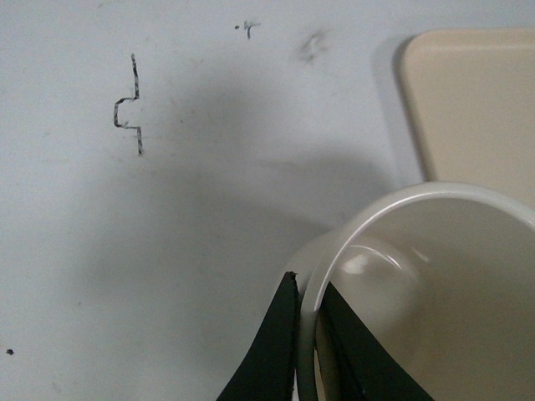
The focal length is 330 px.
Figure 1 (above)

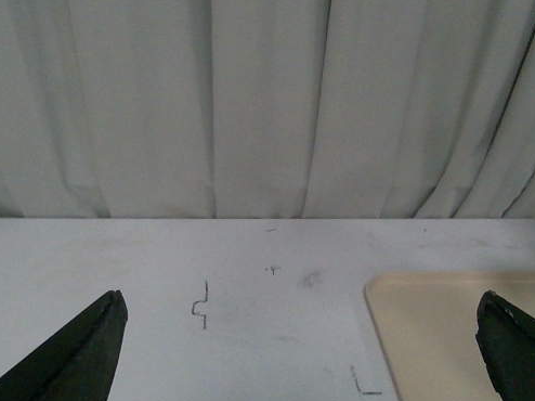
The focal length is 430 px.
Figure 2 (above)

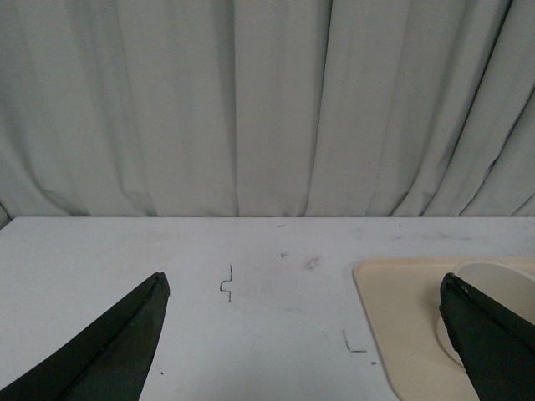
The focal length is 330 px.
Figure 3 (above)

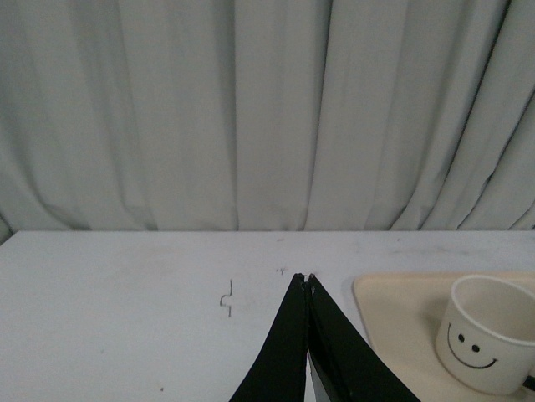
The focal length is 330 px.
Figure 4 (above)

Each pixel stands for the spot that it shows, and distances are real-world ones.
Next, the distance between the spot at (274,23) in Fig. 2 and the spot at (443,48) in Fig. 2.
7.6 inches.

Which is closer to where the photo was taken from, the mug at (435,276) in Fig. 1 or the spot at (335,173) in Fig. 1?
The mug at (435,276) in Fig. 1.

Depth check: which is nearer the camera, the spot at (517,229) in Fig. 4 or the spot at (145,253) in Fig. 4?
The spot at (145,253) in Fig. 4.

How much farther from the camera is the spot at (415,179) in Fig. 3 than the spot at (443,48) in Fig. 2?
3.4 inches.

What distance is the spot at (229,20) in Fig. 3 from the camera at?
16.3 inches.

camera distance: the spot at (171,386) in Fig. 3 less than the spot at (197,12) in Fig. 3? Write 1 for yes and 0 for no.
1

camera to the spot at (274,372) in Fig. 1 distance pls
2.5 inches.

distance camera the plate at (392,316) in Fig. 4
17.2 inches.

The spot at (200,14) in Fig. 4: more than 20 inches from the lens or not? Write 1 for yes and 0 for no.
0

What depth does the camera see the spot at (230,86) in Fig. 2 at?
18.5 inches.

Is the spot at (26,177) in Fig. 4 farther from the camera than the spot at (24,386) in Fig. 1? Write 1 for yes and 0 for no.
1

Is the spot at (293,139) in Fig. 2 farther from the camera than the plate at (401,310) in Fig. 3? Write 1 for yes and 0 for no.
1

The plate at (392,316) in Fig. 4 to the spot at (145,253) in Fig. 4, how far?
15.2 inches.

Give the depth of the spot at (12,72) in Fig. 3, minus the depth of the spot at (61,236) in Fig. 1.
10.4 inches.

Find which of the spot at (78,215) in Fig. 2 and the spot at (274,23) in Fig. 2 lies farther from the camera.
The spot at (78,215) in Fig. 2.

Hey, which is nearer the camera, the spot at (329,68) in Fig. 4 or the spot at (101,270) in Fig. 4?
The spot at (329,68) in Fig. 4.

